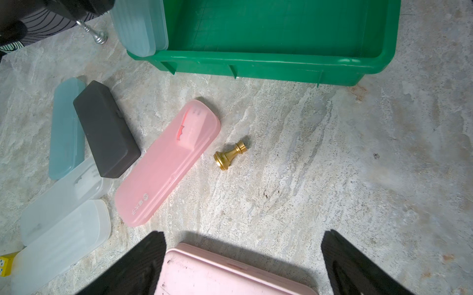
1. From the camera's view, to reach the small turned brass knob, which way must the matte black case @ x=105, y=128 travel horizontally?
right
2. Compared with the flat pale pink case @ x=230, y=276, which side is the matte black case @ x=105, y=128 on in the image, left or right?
left
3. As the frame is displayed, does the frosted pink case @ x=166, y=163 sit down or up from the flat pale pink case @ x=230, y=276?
up
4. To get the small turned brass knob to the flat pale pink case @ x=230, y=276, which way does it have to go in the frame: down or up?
down
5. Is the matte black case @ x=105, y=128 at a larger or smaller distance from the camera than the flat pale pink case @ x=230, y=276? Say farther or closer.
farther
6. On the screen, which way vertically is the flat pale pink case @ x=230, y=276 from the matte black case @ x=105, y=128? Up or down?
down
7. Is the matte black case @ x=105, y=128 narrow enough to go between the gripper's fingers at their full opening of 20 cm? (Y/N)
Y
